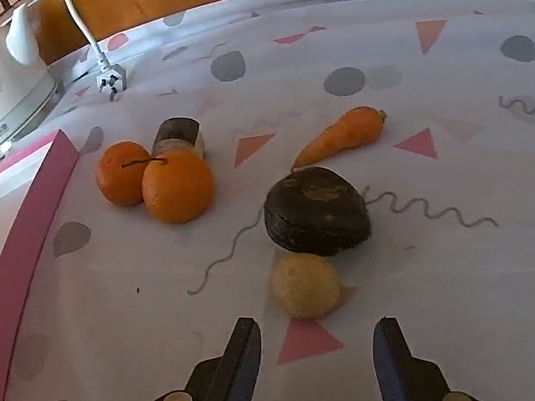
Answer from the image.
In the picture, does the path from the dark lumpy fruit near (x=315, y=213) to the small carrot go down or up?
up
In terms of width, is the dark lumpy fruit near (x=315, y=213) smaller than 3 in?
yes
